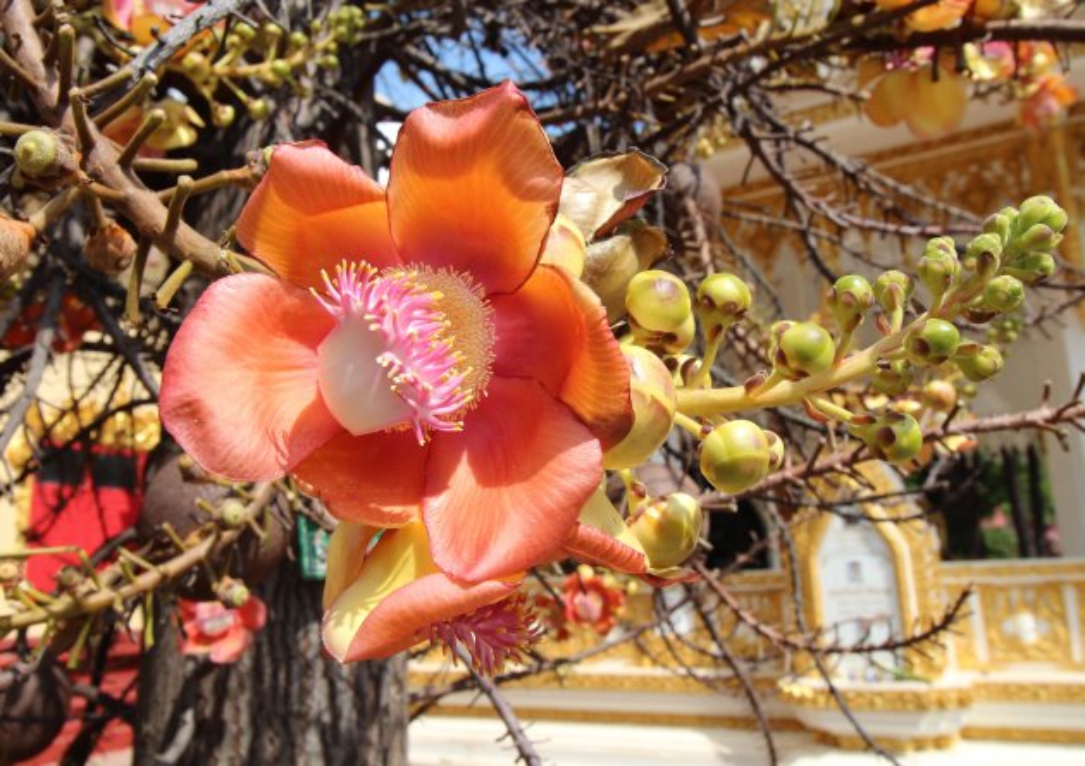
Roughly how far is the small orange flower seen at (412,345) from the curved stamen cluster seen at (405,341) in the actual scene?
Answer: 0.2 centimeters
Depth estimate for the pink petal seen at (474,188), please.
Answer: 28.9 centimeters
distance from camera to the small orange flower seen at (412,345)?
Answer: 28.2 centimeters
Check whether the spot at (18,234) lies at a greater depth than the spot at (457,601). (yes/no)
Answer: Yes
